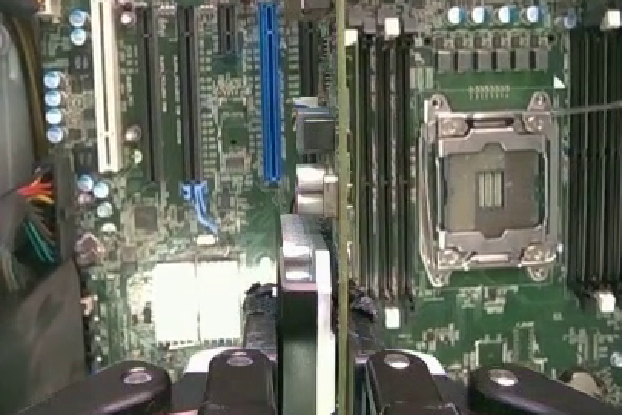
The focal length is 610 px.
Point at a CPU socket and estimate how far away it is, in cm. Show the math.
Location: (489, 163)
Edge pixels: (488, 112), (488, 266)
Span in pixels = 266 - 112 = 154 px
Actual span ≈ 8.2 cm
Distance = focal length × actual span / span in pixels = 610 × 8.2 / 154 = 32.5 cm
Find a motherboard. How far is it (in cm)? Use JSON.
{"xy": [499, 29], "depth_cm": 31.5}
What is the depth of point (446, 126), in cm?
31.5
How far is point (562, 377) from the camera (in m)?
0.332
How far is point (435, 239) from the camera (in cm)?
32.0
